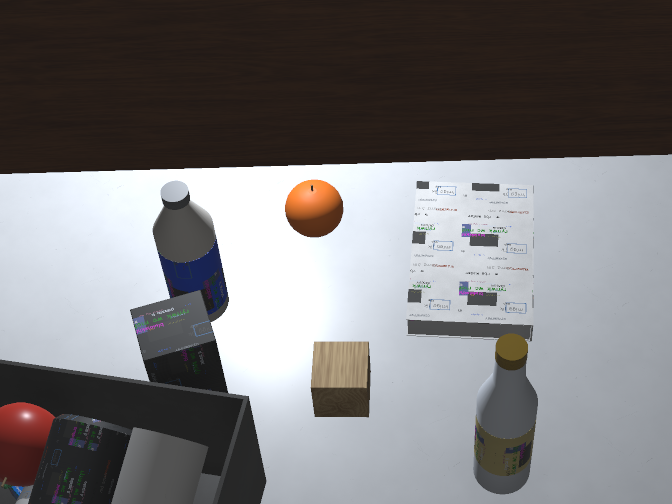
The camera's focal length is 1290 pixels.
- Pixel (437, 209) — depth in centimetres? Write numbers in words.
- one hundred fifty-five centimetres
- The bottle at (505, 420) — depth in centimetres? Write numbers in words.
- one hundred twenty-four centimetres
- Pixel (202, 476) — depth in centimetres? Write numbers in words.
- one hundred thirty-eight centimetres
- Pixel (520, 192) — depth in centimetres? Write numbers in words.
- one hundred fifty-six centimetres
